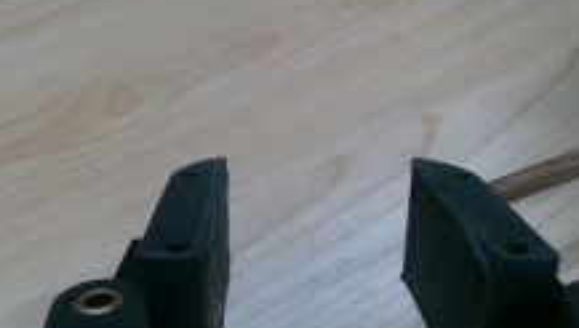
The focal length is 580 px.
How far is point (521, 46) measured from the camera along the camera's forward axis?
0.664 feet

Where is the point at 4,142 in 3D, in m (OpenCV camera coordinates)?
(-0.088, -0.007, 0.174)

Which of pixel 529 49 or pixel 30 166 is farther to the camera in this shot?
pixel 529 49

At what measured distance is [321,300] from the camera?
0.474ft

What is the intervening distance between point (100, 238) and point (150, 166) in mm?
27

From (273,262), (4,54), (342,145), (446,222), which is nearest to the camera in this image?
(446,222)

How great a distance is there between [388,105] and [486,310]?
11.6 cm

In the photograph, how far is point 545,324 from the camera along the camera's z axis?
0.076m

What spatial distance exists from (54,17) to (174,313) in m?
0.170

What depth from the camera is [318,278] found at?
148 mm

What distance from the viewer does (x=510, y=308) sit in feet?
0.249

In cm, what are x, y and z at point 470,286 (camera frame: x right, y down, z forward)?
(2.5, 1.7, 8.0)

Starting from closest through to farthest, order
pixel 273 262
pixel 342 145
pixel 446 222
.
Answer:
pixel 446 222 → pixel 273 262 → pixel 342 145

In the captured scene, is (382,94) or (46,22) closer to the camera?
(382,94)

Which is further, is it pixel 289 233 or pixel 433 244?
pixel 289 233

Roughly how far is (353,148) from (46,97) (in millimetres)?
101

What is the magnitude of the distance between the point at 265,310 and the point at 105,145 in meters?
0.073

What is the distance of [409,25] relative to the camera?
209mm

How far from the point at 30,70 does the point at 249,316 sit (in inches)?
4.61

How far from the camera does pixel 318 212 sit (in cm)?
16.0

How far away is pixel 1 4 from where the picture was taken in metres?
0.216

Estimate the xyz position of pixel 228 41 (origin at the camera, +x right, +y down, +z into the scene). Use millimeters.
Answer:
(-22, -43, 203)

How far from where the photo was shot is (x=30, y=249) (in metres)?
0.152
